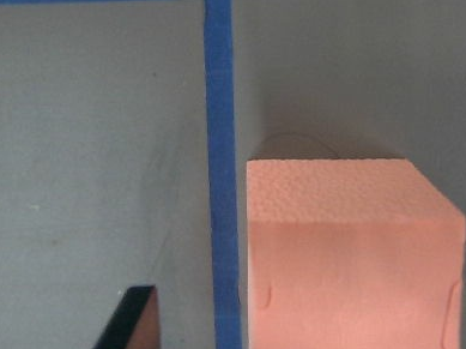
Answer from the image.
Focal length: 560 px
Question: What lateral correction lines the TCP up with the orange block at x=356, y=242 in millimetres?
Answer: 8 mm right

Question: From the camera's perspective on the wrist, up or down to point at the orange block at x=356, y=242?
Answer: up

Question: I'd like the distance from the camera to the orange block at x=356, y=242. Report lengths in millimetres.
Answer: around 147 mm

